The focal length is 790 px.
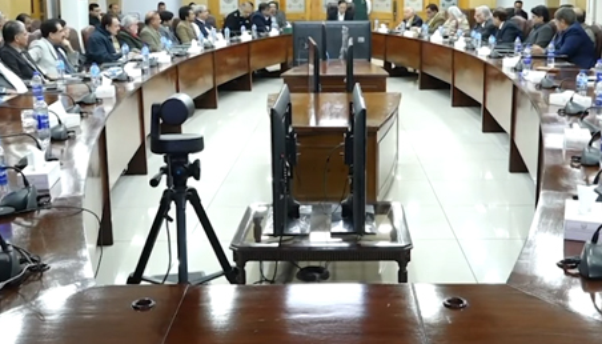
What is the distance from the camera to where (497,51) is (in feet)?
24.6

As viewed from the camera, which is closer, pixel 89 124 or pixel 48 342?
pixel 48 342

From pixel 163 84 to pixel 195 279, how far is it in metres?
3.47

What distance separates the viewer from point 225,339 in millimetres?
1615

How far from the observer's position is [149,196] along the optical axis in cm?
501

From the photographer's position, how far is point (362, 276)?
3.57m

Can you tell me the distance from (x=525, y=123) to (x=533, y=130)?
0.40m

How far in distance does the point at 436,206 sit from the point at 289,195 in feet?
6.22

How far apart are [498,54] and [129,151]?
381 centimetres

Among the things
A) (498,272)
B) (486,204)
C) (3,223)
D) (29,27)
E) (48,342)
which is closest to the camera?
(48,342)

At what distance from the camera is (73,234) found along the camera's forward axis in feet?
7.64

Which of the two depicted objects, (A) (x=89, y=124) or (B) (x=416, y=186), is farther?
(B) (x=416, y=186)

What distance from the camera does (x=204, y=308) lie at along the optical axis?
1.78 m

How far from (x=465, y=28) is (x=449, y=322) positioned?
31.4 feet

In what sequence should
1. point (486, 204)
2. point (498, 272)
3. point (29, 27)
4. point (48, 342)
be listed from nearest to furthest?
point (48, 342) < point (498, 272) < point (486, 204) < point (29, 27)

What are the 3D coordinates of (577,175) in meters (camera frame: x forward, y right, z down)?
(2.86, 1.01, 0.01)

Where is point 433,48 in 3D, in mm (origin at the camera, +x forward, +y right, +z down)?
(9355, 1582, -1470)

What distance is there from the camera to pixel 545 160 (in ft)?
10.2

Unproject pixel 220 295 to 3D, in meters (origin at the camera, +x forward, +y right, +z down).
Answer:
(1.86, -0.19, 0.29)

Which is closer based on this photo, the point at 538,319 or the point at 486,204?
the point at 538,319

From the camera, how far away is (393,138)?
5.18 metres

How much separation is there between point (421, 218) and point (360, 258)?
1678mm

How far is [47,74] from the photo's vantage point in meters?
6.62
